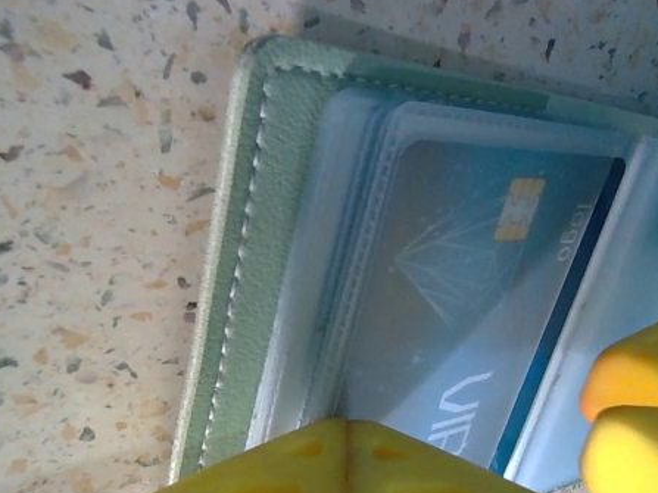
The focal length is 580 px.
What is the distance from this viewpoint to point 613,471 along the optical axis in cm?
8.9

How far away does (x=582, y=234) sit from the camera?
0.113 meters

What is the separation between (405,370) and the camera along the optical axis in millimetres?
100

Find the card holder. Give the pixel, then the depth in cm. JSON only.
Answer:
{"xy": [237, 272], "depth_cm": 8.2}

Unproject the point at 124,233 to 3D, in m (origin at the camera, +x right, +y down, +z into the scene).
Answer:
(-0.026, -0.002, 0.073)

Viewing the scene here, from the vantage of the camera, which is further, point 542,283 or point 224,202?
point 542,283

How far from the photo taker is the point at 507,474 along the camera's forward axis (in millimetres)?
134

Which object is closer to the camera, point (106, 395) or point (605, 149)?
point (106, 395)

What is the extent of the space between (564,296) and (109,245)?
0.090 m

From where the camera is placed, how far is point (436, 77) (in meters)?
0.085

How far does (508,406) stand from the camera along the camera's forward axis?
0.404 feet

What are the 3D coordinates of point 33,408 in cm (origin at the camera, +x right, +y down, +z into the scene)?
(-3.9, 2.2, 7.7)

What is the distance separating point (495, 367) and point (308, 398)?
43 millimetres

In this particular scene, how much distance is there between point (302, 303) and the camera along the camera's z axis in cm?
8.5

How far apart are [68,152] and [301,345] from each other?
0.043m

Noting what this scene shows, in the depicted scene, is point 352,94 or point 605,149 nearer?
point 352,94

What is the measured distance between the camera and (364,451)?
0.258ft

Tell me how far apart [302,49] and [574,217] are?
0.216ft
